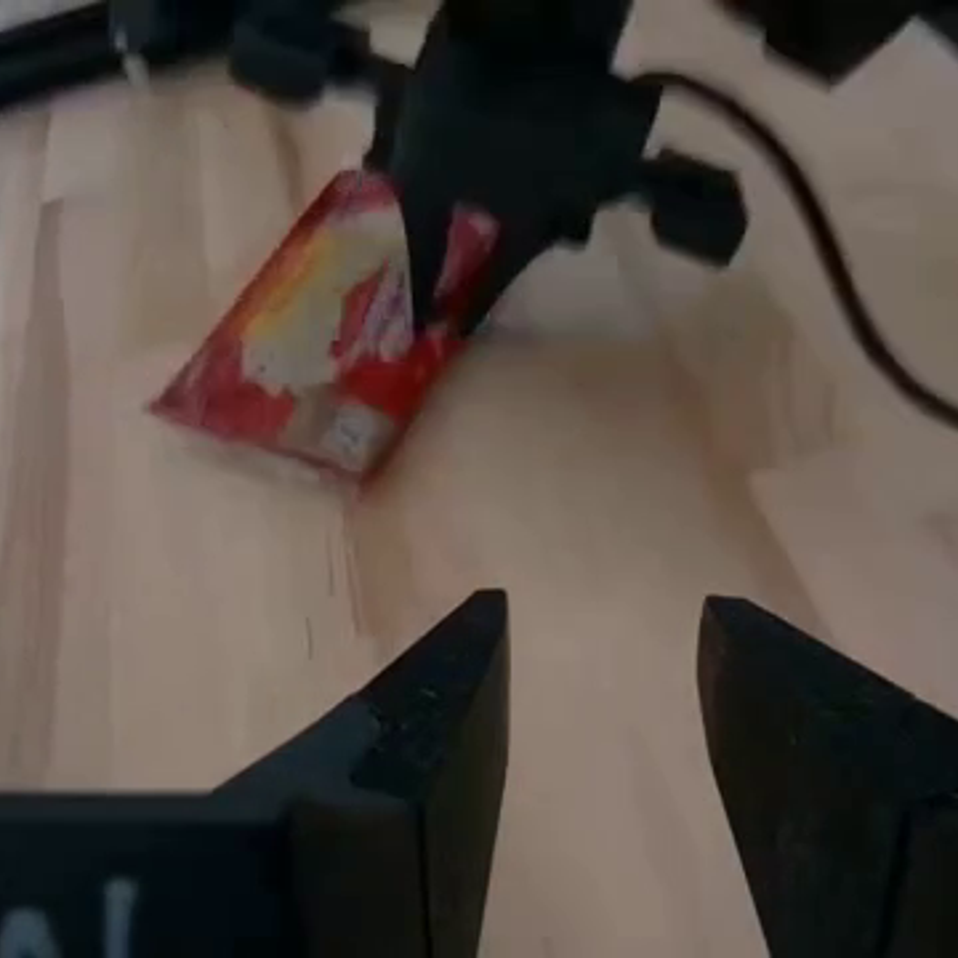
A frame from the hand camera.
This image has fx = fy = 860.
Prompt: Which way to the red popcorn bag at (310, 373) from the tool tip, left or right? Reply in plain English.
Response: Going by the photo, left.

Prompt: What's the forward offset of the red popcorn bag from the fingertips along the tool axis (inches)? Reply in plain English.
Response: Around 9.1 inches to go.

